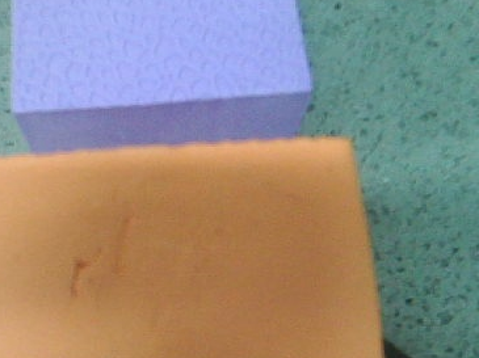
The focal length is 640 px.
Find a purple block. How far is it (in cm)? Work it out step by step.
Pixel: (158, 34)
Opposite edges: (13, 30), (299, 30)
Span in the image = 299 - 13 = 286 px
Physical span ~ 5.9 cm
Distance = focal length * physical span / span in the image = 640 * 5.9 / 286 = 13.2 cm
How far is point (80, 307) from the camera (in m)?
0.084
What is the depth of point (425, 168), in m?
0.185
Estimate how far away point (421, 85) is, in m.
0.195
